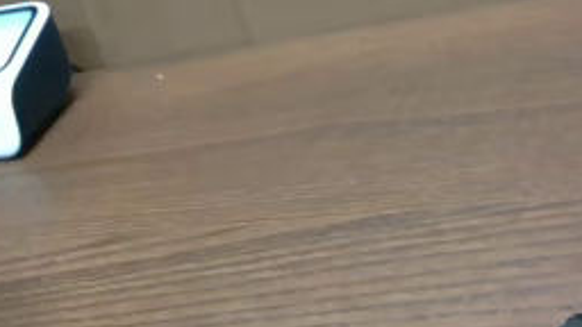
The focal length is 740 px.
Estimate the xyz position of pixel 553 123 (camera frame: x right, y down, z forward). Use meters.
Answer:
(0.149, -0.024, 0.447)

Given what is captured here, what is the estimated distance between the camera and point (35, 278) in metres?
0.43

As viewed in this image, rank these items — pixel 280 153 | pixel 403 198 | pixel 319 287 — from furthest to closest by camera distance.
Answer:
pixel 280 153
pixel 403 198
pixel 319 287

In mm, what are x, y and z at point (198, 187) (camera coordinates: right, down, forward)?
(-60, 15, 476)

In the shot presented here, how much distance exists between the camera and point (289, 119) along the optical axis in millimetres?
521

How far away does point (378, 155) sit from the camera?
1.507 ft

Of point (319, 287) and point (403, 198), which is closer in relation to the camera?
point (319, 287)

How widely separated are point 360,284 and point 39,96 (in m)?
0.34

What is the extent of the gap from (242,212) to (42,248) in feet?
0.42

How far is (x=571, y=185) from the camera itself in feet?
1.31

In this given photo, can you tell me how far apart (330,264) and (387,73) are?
0.20 metres

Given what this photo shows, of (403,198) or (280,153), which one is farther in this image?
(280,153)

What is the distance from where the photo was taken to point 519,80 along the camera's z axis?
496mm

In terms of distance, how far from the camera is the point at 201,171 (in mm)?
492

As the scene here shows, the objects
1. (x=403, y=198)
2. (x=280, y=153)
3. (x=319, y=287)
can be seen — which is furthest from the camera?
(x=280, y=153)

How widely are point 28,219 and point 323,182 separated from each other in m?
0.20

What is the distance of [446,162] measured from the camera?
17.32 inches

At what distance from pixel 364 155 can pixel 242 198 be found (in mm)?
79

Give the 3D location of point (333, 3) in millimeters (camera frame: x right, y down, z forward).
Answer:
(34, -135, 619)

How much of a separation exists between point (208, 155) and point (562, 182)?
22.3 cm

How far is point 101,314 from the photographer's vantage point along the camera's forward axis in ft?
1.29

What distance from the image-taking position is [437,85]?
515 millimetres
